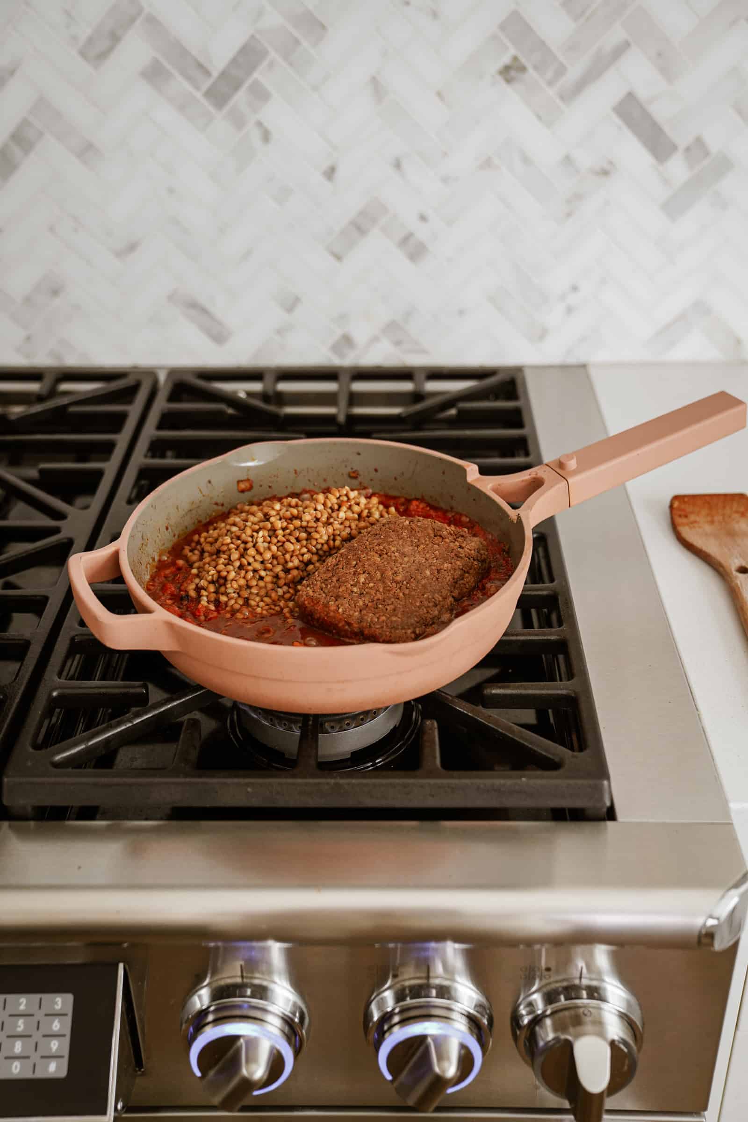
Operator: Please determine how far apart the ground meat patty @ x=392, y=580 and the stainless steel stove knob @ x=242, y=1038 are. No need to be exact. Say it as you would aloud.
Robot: Thirty centimetres.
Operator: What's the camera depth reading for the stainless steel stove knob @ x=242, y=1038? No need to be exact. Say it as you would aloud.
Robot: Eighty-three centimetres.
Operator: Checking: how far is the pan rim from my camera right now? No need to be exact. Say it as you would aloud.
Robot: Eighty-three centimetres.
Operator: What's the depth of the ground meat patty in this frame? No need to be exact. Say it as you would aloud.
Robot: Ninety-two centimetres.
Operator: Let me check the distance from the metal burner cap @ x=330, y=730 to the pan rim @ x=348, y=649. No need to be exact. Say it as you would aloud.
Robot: Eleven centimetres.
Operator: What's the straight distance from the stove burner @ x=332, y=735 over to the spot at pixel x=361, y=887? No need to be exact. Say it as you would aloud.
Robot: Fourteen centimetres.
